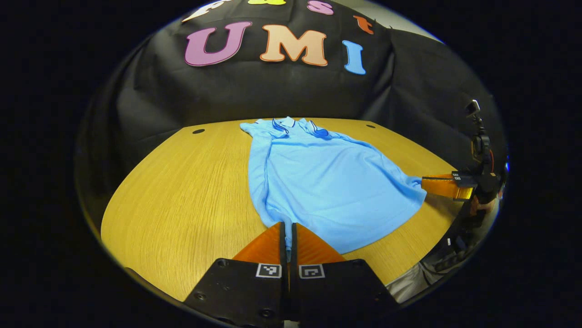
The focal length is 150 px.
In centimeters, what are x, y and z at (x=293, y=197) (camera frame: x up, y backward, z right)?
(-5.1, -21.1, 0.2)

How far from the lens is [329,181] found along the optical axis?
0.246 metres

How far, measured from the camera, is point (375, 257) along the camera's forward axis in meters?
0.121

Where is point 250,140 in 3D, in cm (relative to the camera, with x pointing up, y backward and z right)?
(8.6, -39.6, -11.8)

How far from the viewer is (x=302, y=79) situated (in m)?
0.560

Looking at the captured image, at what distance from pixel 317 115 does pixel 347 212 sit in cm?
63.2

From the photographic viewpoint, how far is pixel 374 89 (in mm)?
633

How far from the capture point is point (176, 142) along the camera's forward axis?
0.388m

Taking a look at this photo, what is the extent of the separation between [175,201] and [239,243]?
0.140 meters

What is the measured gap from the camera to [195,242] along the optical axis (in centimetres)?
12.6

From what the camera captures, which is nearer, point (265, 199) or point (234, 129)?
point (265, 199)

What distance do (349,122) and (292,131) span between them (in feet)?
1.218

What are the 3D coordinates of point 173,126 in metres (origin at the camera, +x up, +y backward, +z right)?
(0.222, -0.501, -0.572)

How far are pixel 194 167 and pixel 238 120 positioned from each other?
417 millimetres

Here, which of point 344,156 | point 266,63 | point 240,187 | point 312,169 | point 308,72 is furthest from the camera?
point 308,72

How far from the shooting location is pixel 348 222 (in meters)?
0.173

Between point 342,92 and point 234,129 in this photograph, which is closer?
point 234,129

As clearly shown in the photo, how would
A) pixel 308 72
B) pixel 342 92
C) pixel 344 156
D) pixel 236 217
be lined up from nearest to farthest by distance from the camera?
1. pixel 236 217
2. pixel 344 156
3. pixel 308 72
4. pixel 342 92

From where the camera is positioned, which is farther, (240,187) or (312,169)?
(312,169)

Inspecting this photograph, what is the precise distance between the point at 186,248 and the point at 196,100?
0.656 meters

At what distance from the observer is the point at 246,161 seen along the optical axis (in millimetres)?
297

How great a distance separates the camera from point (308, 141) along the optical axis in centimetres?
37.7

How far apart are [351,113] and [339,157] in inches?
22.48
